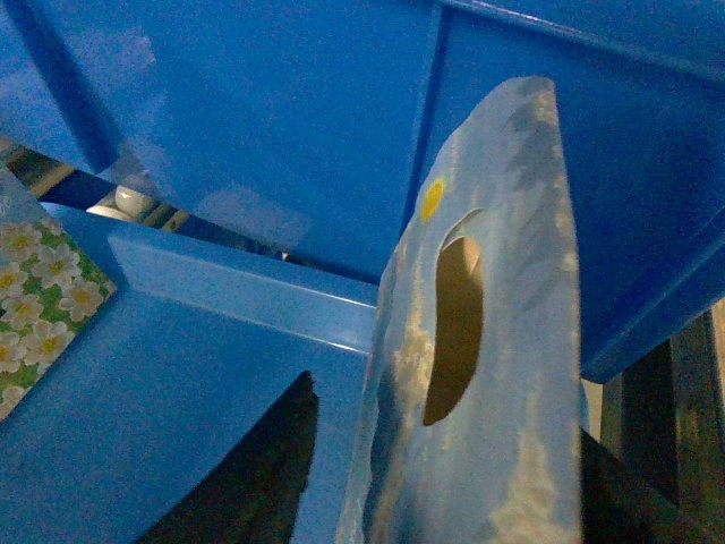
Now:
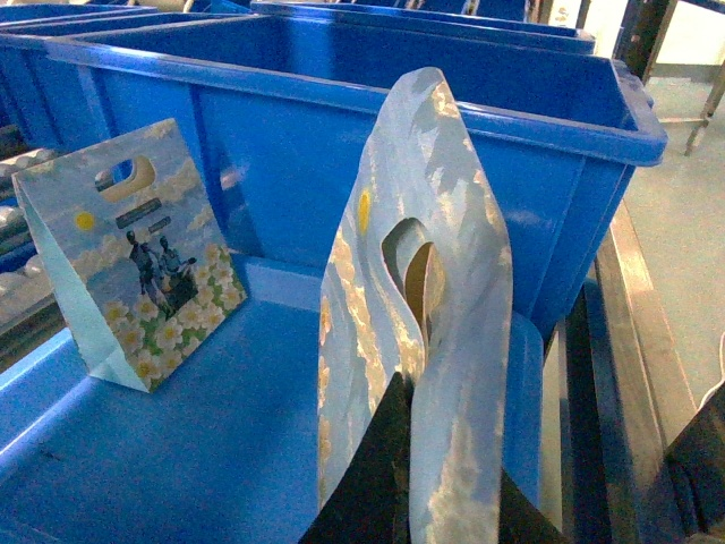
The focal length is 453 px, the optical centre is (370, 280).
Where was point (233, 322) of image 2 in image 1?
[95, 337]
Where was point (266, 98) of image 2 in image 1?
out of view
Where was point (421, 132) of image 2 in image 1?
moved
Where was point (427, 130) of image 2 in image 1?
moved
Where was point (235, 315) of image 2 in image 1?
[96, 326]
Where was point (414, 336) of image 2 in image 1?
moved
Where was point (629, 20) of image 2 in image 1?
out of view
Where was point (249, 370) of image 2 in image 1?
[101, 443]
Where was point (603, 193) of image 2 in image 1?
out of view
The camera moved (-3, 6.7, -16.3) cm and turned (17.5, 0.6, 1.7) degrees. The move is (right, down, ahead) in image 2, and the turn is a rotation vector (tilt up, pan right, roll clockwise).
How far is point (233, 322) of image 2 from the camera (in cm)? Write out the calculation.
Match in image 1: (95, 337)
Lens distortion: small
With the camera's turn undone = (95, 337) rotated by (-17.5, -0.6, -1.7) degrees = (66, 499)
Shift in y = 499 - 322 = 177 px
Pixels from centre = 499 - 280 = 219 px
Depth = (focal length * move down - pixels from centre * move ahead) / shift = (453 * 6.7 - 219 * (-16.3)) / 177 = (3035.1 - (-3569.7)) / 177 = 6604.8 / 177 = 37.3 cm
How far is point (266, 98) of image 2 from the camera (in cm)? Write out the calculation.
Match in image 1: out of view, so can't triangulate
Estimated depth ~ 32.8 cm
